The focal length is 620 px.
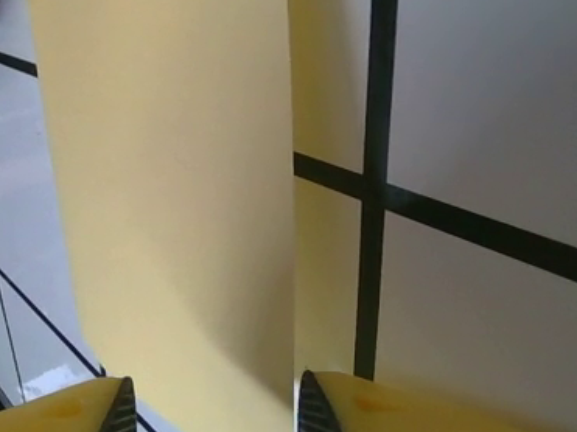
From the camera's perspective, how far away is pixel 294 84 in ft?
0.30

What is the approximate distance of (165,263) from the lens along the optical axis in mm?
132

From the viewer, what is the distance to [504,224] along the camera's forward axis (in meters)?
0.08

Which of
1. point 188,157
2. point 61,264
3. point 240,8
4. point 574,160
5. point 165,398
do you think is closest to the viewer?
point 574,160

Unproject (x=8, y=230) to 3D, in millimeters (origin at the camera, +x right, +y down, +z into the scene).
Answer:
(-108, 6, 226)

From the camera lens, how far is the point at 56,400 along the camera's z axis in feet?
0.27

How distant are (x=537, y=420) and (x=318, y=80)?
2.06 inches

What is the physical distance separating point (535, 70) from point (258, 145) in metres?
0.04

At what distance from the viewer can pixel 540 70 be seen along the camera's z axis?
0.07m

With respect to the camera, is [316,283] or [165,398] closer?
[316,283]

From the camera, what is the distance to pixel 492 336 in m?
0.08

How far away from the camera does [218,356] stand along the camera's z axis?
0.13 metres

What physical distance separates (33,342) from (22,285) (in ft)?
0.10

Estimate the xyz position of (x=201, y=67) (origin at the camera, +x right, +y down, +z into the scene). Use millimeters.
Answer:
(-15, -25, 102)

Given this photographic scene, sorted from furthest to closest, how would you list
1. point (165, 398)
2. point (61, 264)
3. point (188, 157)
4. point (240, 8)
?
point (61, 264) → point (165, 398) → point (188, 157) → point (240, 8)

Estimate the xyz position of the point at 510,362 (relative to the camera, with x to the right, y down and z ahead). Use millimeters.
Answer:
(27, 18, 82)

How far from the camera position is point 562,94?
6.6 centimetres

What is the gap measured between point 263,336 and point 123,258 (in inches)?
2.06

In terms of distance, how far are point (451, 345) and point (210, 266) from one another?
49 mm

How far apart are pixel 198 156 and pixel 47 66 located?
0.06m

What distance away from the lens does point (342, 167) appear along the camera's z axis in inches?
3.58

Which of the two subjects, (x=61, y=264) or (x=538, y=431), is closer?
(x=538, y=431)

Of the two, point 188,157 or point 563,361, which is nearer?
point 563,361
